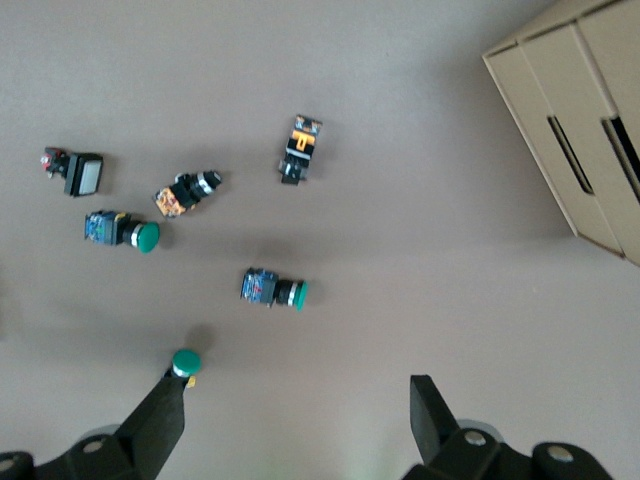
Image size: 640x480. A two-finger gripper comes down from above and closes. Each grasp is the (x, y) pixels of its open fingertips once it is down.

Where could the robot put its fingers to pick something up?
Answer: [[179, 374], [181, 336]]

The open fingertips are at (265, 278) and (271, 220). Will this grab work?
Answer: No

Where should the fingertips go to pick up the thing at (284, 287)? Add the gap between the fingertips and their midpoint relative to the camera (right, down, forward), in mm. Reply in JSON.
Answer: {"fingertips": [[240, 284], [310, 295]], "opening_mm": 90, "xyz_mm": [-60, 62, 494]}

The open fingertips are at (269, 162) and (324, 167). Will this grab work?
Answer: Yes

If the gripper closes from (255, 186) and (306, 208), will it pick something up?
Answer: No

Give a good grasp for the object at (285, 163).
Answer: [[279, 144], [320, 159]]

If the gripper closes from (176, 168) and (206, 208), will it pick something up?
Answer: Yes

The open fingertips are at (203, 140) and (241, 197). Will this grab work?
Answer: No

